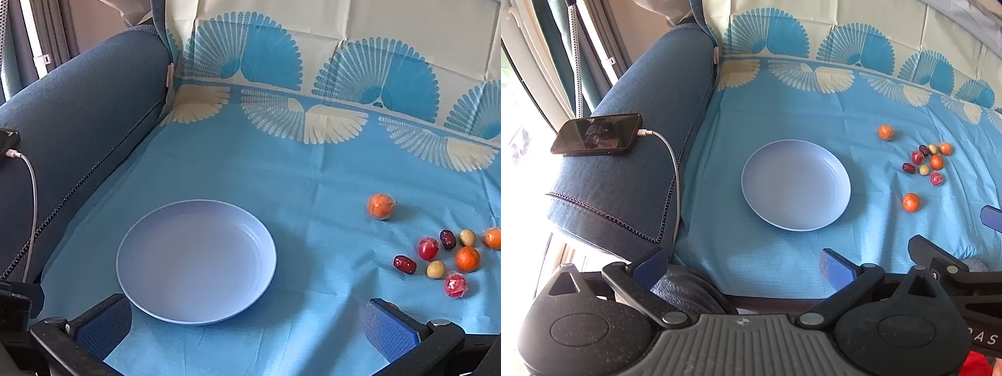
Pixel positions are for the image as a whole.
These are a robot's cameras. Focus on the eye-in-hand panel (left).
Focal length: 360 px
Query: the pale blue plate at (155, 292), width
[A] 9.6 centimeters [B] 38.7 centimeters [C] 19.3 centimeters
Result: [C] 19.3 centimeters
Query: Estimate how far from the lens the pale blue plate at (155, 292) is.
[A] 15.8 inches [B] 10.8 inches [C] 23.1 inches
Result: [A] 15.8 inches
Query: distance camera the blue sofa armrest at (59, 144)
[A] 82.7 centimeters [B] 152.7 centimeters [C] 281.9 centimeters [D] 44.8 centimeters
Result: [D] 44.8 centimeters
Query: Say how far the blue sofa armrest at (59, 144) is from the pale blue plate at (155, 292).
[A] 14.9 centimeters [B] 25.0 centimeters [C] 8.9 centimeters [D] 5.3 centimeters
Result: [B] 25.0 centimeters
